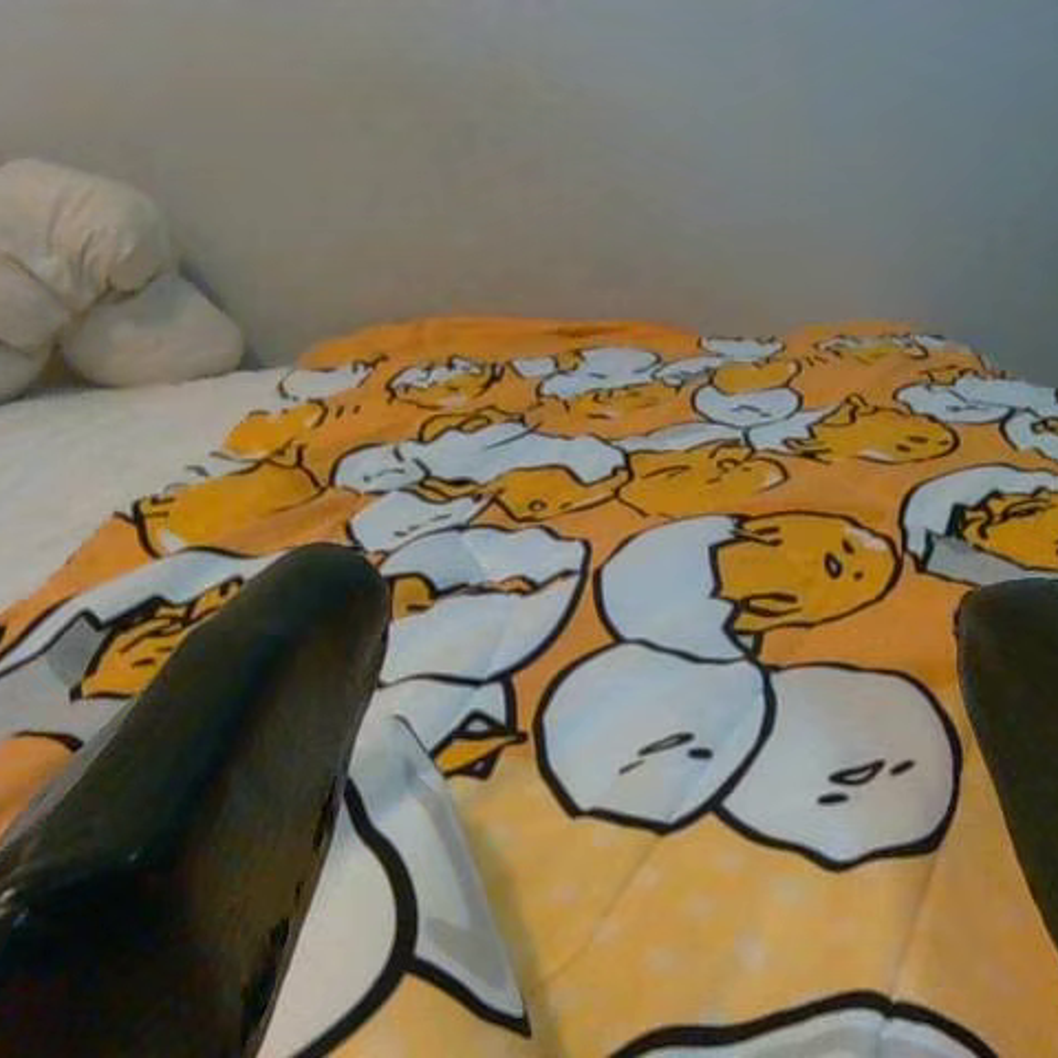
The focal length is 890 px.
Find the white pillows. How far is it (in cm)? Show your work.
Location: (42, 285)
Endpoints: (28, 160), (62, 362)
Size in pixels = √((62 − 28)² + (362 − 160)²) = 205 px
True size ≈ 23.5 cm
Distance = focal length × true size ÷ size in pixels = 890 × 23.5 ÷ 205 = 102.0 cm
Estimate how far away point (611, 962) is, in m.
0.270
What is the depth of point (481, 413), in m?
0.870
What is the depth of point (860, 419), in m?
0.781
